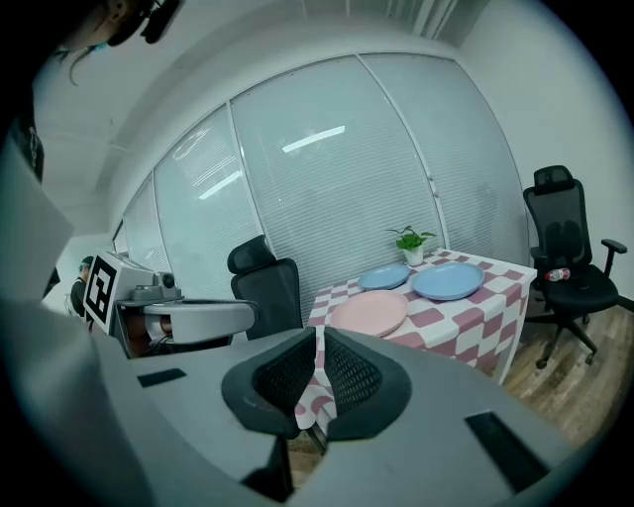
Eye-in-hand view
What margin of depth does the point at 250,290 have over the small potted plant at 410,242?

Subtracting the depth of the small potted plant at 410,242 from that of the point at 250,290 gives 15.4 centimeters.

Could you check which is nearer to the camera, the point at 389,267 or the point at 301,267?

In the comparison between the point at 389,267 and the point at 301,267, the closer to the camera is the point at 389,267.

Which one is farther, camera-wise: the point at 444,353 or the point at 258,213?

Seen from the camera, of the point at 444,353 and the point at 258,213 the further one is the point at 258,213.

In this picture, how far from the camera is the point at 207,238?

The range from the camera to the point at 207,238 is 97.5 centimeters.

